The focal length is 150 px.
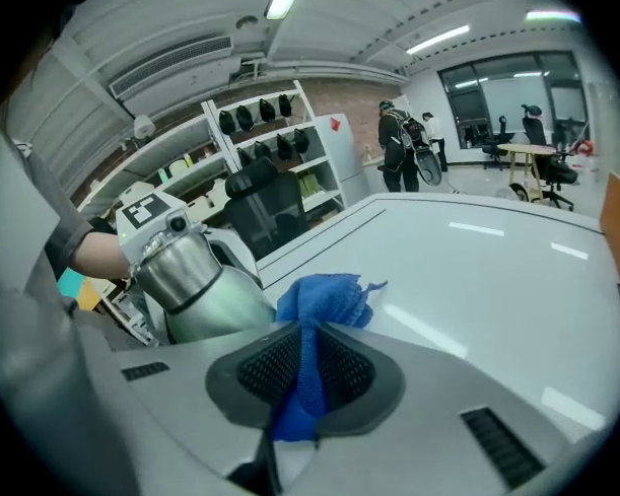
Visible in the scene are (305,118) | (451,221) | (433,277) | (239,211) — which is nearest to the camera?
(433,277)

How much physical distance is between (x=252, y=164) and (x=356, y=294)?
3.316 feet

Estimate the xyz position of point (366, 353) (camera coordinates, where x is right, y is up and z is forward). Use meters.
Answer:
(0.029, -0.054, 0.067)

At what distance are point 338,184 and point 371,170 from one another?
0.88 meters

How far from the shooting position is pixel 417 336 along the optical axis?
0.325 ft

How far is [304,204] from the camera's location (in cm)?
171.2

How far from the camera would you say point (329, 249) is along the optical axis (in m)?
0.28

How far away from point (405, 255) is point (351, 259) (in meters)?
0.08

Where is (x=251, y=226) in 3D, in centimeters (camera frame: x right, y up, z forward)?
(-37.7, 13.6, 94.3)

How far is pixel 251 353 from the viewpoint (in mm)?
67

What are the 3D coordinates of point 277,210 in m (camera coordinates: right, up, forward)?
(-0.203, 0.234, 0.930)

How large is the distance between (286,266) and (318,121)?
1.93m

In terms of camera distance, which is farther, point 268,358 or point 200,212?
point 200,212

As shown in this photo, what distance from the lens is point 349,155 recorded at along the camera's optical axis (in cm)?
175.2

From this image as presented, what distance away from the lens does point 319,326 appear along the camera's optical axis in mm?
98

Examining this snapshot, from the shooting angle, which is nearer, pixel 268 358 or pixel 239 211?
pixel 268 358

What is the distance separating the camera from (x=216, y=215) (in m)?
1.64

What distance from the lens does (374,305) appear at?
145 mm

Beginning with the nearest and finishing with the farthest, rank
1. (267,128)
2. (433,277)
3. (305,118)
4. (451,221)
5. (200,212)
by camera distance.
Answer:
(433,277)
(451,221)
(200,212)
(305,118)
(267,128)

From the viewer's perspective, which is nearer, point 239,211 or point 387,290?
point 387,290

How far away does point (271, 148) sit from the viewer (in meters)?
1.68

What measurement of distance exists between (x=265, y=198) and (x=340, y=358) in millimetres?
957

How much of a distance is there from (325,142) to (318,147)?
118 mm
